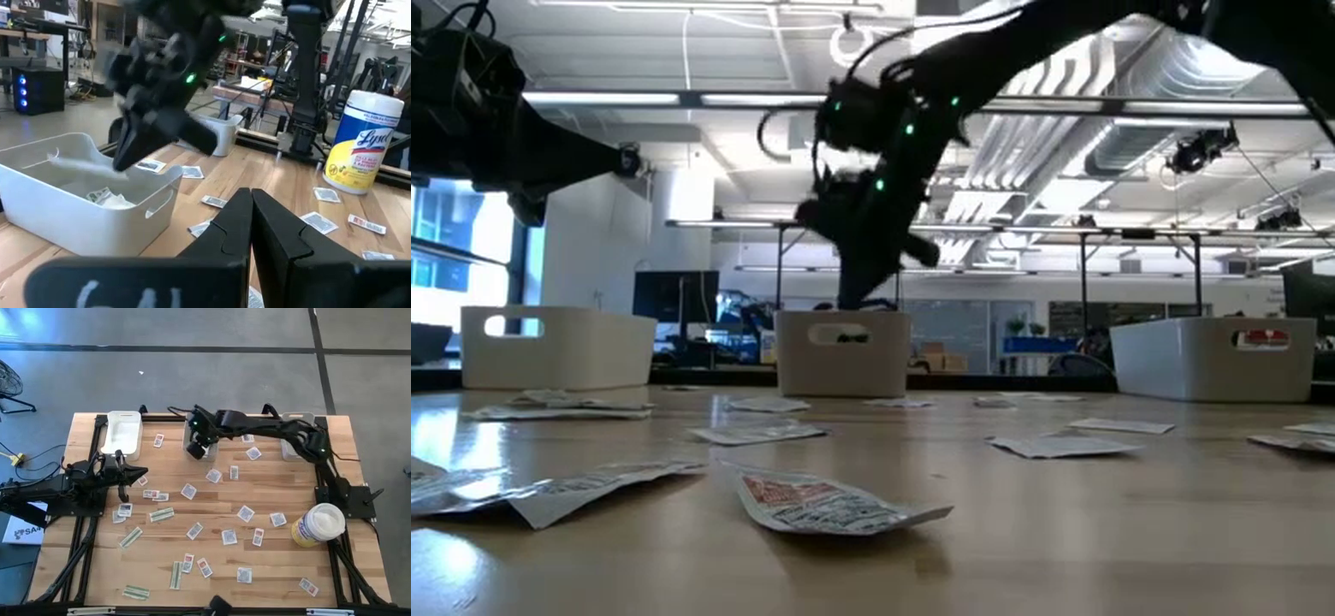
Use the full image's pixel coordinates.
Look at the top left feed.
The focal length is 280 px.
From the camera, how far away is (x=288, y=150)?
0.737 meters

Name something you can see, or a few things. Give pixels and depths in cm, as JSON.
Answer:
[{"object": "round tub", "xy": [364, 142], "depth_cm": 55.2}]

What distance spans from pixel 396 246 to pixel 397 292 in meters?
0.494

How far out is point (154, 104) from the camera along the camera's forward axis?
299mm

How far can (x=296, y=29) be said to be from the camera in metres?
0.526

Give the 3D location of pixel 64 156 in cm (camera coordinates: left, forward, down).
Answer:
(20.7, 42.8, 0.3)

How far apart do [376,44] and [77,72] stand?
431.4cm

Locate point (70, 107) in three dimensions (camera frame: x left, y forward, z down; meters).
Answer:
(1.705, 3.679, -0.592)

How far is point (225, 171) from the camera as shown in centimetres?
59.1

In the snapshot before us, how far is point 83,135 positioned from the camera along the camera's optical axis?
1.421ft

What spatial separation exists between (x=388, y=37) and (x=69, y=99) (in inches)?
178.15

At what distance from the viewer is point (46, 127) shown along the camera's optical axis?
9.678 ft

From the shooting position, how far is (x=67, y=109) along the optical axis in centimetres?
358.6

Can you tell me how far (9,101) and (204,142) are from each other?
158.61 inches

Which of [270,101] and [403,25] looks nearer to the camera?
[270,101]

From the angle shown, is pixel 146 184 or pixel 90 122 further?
pixel 90 122

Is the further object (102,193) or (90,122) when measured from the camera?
(90,122)

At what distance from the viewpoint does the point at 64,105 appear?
3.500 m
